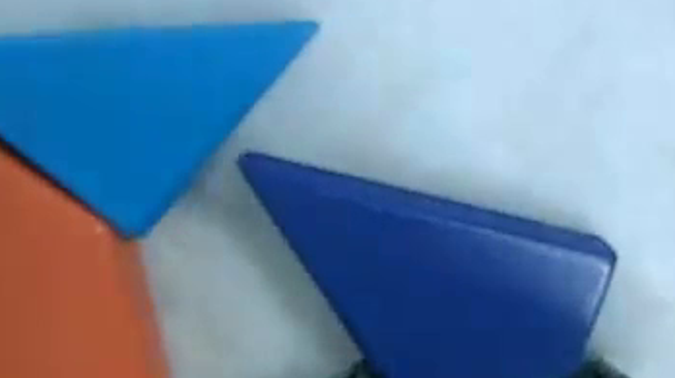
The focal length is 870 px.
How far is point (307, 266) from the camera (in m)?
0.106
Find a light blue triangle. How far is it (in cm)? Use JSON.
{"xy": [111, 101], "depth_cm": 9.8}
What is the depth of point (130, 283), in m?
0.107
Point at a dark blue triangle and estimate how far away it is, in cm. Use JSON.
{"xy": [441, 305], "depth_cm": 10.7}
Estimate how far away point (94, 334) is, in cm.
10.6
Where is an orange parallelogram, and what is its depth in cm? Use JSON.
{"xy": [16, 285], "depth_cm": 10.4}
